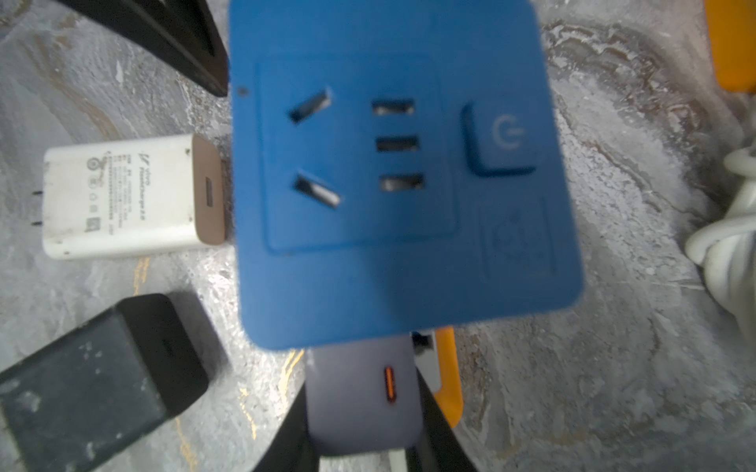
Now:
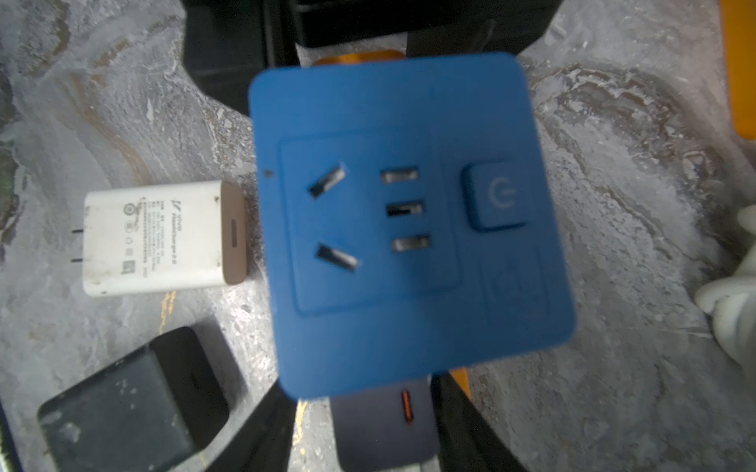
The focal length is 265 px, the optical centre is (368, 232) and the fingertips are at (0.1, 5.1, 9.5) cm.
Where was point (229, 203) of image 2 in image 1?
[203, 159]
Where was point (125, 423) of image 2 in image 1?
[89, 389]
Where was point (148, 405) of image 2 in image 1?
[115, 369]
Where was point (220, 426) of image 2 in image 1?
[197, 396]
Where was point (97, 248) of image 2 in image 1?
[58, 205]
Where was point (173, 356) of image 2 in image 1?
[143, 319]
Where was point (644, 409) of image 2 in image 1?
[639, 364]
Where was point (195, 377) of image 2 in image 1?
[168, 343]
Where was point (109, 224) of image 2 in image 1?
[71, 180]
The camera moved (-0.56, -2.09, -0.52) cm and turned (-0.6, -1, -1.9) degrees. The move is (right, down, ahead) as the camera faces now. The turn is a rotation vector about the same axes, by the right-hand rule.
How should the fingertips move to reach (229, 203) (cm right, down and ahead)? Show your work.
Same point in image 1: (203, 159)
Lens distortion: small
Without the rotation = (203, 159) rotated by (0.6, 1, 1.9) degrees = (211, 151)
Parallax in y = 151 - 203 = -52 px
Pixels from centre = 151 - 232 = -81 px
Depth = (focal length * move down - pixels from centre * move ahead) / parallax = (265 * (-2.09) - (-81) * (-0.52)) / (-52) = (-553.85 - 42.12) / (-52) = -595.97 / (-52) = 11.5 cm
Right of the camera = (x - centre x) * depth / focal length = (229 - 368) * 11.5 / 265 = -6.0 cm
Down from the camera = (y - centre y) * depth / focal length = (203 - 232) * 11.5 / 265 = -1.3 cm
From the fingertips = (right, down, depth) - fingertips = (-6.0, -1.3, 11.5) - (0.1, 5.1, 9.5) = (-6.1, -6.4, 2.0) cm
Between the fingers? no
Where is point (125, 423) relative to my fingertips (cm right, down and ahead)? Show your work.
Same point in image 1: (89, 389)
Lens distortion: small
Without the rotation = (89, 389) rotated by (0.6, 1, 1.9) degrees = (95, 373)
Parallax in y = 373 - 423 = -50 px
Pixels from centre = 373 - 232 = 141 px
Depth = (focal length * move down - pixels from centre * move ahead) / parallax = (265 * (-2.09) - 141 * (-0.52)) / (-50) = (-553.85 - (-73.32)) / (-50) = -480.53 / (-50) = 9.6 cm
Right of the camera: about -8.9 cm
Down from the camera: about 6.5 cm
From the fingertips = (right, down, depth) - fingertips = (-8.9, 6.5, 9.6) - (0.1, 5.1, 9.5) = (-9.0, 1.4, 0.1) cm
Between the fingers? no
